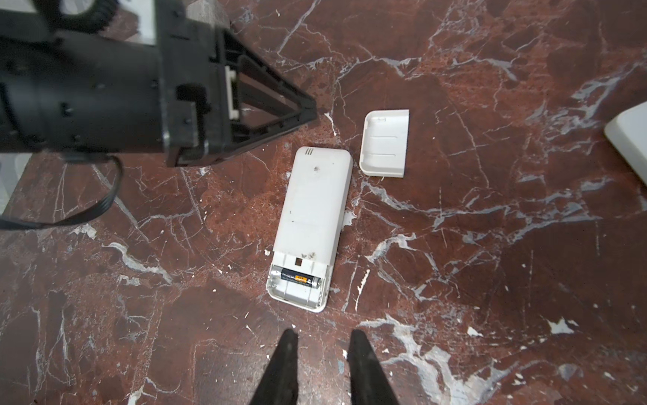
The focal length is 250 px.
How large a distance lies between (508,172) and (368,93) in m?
0.134

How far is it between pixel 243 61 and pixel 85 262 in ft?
1.098

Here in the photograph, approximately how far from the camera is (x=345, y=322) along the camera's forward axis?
20.5 centimetres

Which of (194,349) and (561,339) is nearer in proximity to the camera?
(561,339)

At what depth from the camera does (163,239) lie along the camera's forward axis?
28.4cm

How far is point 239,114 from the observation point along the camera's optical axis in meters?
0.146

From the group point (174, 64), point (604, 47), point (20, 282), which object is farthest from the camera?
point (20, 282)

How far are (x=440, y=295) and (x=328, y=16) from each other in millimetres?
288

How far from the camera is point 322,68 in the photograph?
0.879ft

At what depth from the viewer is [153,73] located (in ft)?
0.415

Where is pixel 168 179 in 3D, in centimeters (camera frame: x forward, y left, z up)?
(30.2, 18.6, 2.6)

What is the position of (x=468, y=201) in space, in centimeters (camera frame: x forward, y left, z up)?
(19.7, -11.2, 0.1)

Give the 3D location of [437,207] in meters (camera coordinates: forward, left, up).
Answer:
(0.203, -0.090, -0.003)

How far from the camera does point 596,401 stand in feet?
0.502

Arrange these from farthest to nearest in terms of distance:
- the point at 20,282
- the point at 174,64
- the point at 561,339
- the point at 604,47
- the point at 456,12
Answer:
the point at 20,282, the point at 456,12, the point at 604,47, the point at 561,339, the point at 174,64

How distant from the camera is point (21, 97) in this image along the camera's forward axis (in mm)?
104

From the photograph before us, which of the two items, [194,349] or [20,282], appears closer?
[194,349]

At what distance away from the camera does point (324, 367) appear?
0.202 m

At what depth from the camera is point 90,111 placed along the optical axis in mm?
117

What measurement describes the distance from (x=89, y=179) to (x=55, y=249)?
3.80 inches

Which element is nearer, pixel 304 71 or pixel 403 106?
pixel 403 106

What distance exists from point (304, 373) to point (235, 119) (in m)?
0.186

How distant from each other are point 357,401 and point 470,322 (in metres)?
0.142
